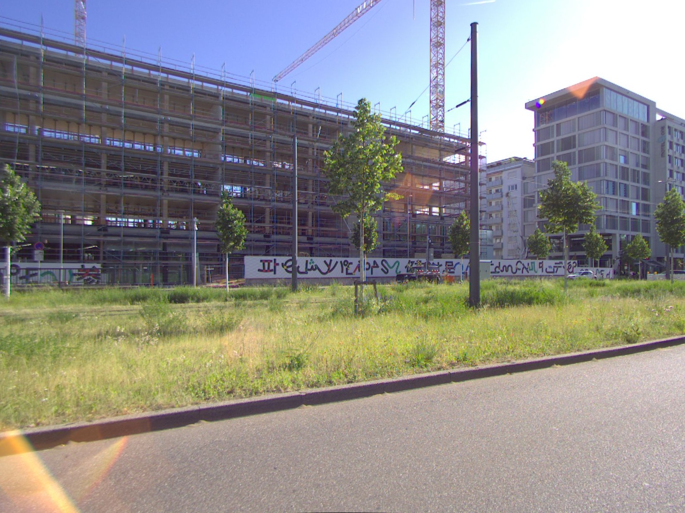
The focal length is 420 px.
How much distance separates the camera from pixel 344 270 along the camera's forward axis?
4516 cm

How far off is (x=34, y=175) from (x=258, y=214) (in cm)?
2473

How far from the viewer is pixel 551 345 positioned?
22.0ft

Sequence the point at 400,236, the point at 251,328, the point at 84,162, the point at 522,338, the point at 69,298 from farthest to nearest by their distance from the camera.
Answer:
the point at 400,236 → the point at 84,162 → the point at 69,298 → the point at 251,328 → the point at 522,338

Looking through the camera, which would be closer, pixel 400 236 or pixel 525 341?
pixel 525 341

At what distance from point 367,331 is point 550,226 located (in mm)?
13202

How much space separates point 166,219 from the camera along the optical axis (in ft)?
154

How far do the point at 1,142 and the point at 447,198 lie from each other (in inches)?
2027

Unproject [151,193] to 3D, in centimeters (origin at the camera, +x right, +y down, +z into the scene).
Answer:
(-1835, -578, 4072)

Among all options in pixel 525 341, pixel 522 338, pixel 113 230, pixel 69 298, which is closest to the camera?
pixel 525 341

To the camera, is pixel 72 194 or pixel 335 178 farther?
pixel 72 194

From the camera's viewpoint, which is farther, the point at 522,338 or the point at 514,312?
the point at 514,312

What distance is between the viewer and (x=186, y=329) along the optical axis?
8580 millimetres

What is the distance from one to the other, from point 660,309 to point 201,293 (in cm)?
1731

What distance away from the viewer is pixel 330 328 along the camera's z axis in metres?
8.10

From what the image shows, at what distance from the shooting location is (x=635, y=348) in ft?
23.7

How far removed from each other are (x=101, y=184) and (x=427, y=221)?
40.4 metres

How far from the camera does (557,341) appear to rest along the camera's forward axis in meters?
7.04

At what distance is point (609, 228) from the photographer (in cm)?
7753

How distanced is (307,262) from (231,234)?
18.2 m

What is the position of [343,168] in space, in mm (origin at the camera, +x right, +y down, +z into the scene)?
(30, -2380, 11877)

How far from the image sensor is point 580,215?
16747 millimetres

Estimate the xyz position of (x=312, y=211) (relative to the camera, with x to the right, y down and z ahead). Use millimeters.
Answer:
(-3929, -5606, 55289)
